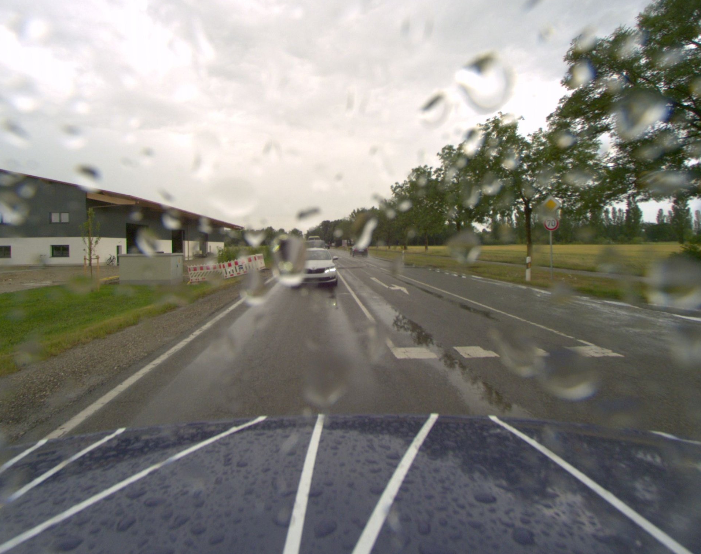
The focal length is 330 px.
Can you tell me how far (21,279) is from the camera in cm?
2099

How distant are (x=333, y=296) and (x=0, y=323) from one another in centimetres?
986

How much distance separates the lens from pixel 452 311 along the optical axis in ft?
28.1

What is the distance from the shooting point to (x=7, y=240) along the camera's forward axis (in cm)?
3096

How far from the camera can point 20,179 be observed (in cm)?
3050

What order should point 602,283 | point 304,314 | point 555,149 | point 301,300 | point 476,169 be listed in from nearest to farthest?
1. point 304,314
2. point 301,300
3. point 602,283
4. point 555,149
5. point 476,169

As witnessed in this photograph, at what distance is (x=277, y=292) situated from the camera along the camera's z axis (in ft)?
38.1

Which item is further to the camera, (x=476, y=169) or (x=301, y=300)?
(x=476, y=169)

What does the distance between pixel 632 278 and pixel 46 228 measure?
153 ft

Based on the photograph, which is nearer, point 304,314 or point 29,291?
point 304,314

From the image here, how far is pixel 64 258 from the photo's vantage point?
31.8m

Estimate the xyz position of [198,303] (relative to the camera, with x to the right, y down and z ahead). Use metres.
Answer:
(-4.99, 0.86, 10.56)

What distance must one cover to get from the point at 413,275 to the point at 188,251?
179 ft

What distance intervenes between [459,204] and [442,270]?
37.5 feet

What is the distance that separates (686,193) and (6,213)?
52.3m

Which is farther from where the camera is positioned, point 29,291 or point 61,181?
point 61,181

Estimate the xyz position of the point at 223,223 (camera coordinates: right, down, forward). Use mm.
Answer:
(-29399, -12279, 73197)

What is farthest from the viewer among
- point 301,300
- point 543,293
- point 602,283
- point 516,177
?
point 516,177

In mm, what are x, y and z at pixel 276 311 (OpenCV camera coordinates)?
(-1927, 872, 8535)

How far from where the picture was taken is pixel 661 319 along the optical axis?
8.23m

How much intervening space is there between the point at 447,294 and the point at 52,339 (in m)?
10.7

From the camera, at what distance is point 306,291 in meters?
11.9

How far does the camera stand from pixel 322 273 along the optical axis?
11774 millimetres
